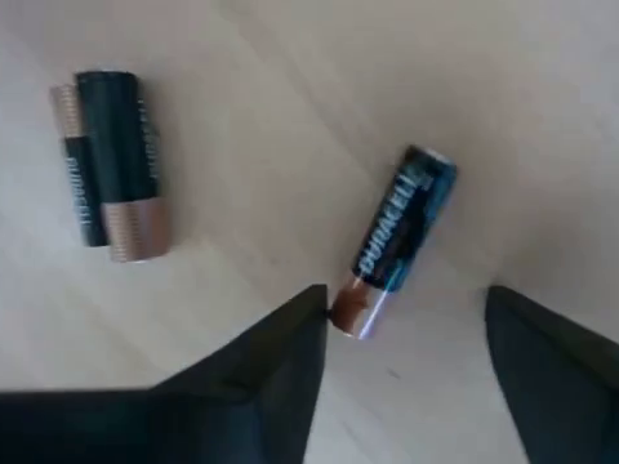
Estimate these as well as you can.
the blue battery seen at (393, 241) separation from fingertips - 24 millimetres
